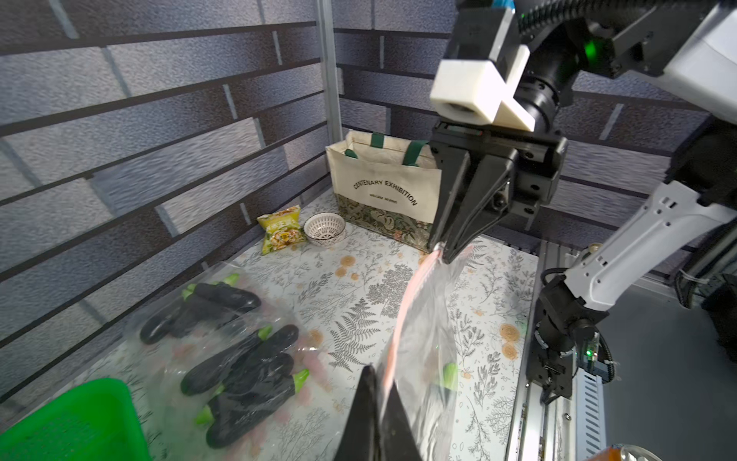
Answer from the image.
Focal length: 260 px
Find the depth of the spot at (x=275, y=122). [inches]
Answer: Estimated at 29.1 inches.
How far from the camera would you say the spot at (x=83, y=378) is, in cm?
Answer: Depth: 47.7 centimeters.
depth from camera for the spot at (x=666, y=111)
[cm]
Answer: The spot at (x=666, y=111) sits about 50.0 centimeters away.
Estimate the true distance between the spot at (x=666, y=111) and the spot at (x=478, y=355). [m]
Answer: Approximately 0.573 meters.
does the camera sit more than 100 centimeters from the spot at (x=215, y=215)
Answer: Nope
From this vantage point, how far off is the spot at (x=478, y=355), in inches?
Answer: Approximately 19.9 inches.
